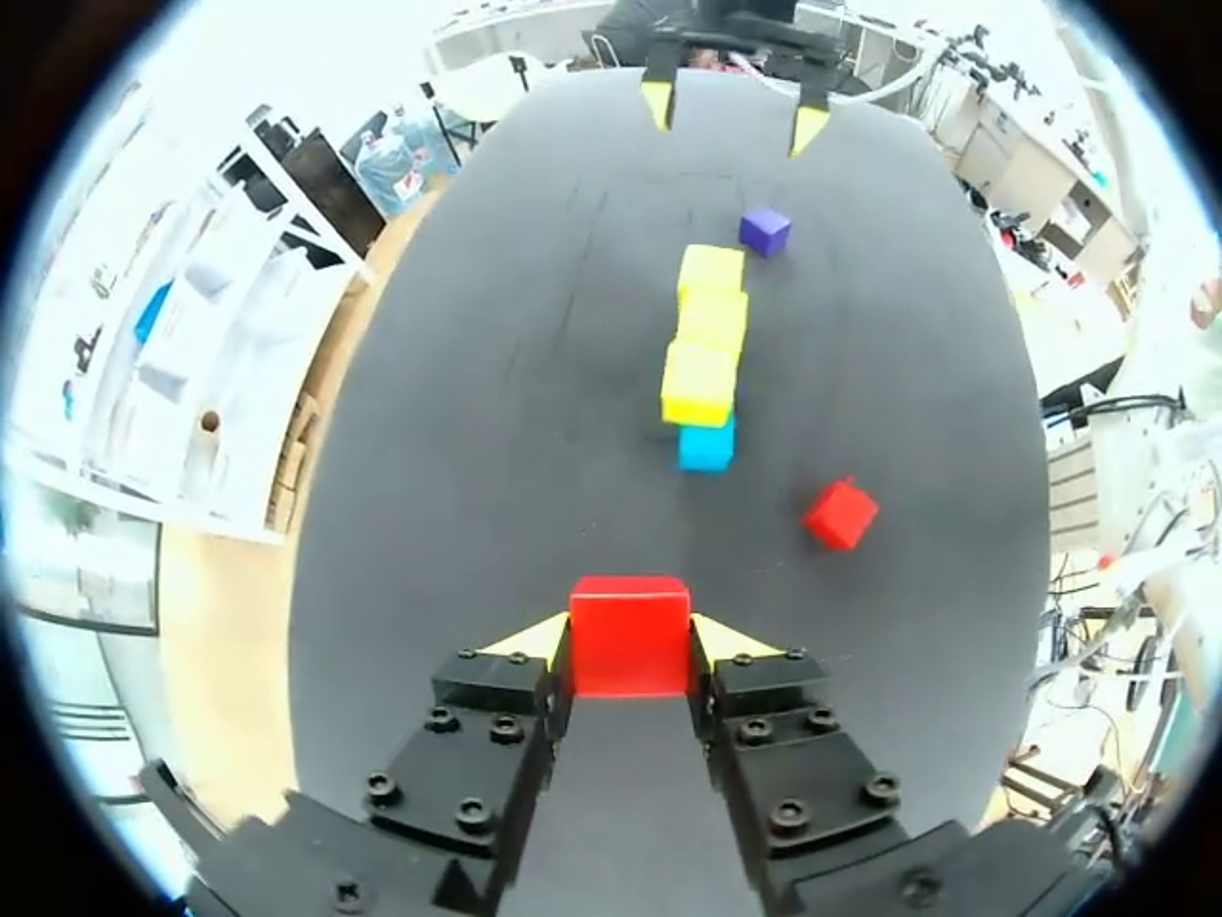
> width of the yellow cube near (697, 381) less than 4.5 centimeters? True or false?
true
> The purple cube near (766, 228) is where the yellow cube near (697, 381) needs to go. Does it have to move closer to the camera or farther from the camera?
farther
> Relative to the photo, should the yellow cube near (697, 381) be pushed down or up so it arrives at the purple cube near (766, 228)?
up
> quick one: in the image, would the red cube near (842, 514) go down or up to get to the purple cube near (766, 228)?
up
